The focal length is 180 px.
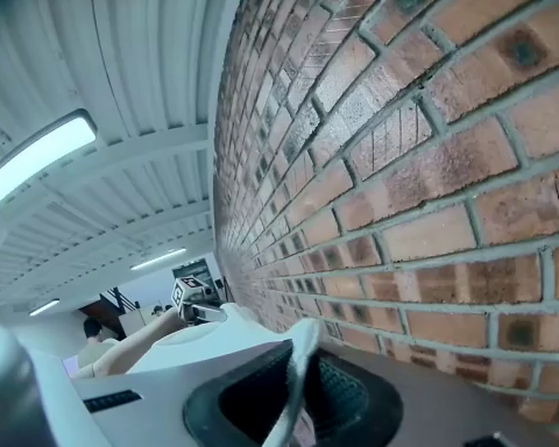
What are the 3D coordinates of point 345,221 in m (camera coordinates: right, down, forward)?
(0.106, -0.005, 0.275)

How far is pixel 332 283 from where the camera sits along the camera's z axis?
0.341 meters

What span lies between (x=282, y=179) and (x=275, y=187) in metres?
0.051

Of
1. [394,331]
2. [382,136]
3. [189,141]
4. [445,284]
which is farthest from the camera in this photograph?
[189,141]

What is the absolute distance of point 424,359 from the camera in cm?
15.6

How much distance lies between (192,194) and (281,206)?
2344 mm

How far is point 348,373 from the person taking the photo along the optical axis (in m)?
0.057

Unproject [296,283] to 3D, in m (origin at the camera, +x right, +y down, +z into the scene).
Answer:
(0.050, 0.182, 0.511)

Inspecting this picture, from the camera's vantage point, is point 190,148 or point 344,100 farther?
point 190,148

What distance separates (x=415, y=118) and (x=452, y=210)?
0.102 metres

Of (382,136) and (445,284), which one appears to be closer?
(445,284)

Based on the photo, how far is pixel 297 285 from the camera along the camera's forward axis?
51.0 cm

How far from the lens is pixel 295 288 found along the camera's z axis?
529 millimetres

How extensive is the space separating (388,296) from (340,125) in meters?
0.262

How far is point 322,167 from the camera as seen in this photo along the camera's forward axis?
296 mm

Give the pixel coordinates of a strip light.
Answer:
[36, 157]

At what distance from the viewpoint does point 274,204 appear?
51.2 centimetres

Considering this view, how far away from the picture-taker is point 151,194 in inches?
78.16
